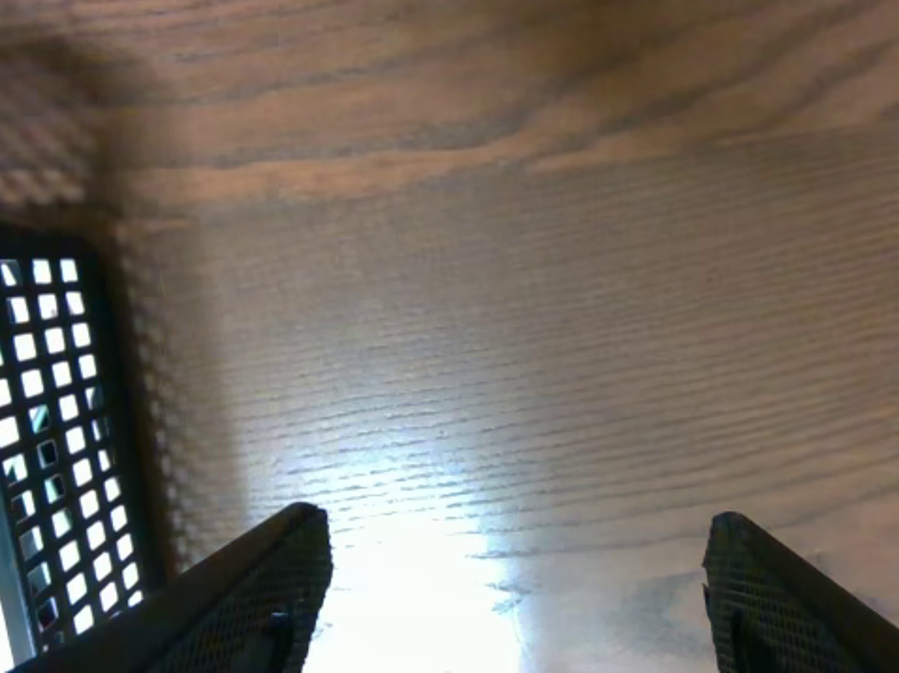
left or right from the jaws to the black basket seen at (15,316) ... Left
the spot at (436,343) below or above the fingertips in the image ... Above
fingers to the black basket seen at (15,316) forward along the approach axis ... 11 cm
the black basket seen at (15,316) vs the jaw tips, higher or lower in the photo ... Higher
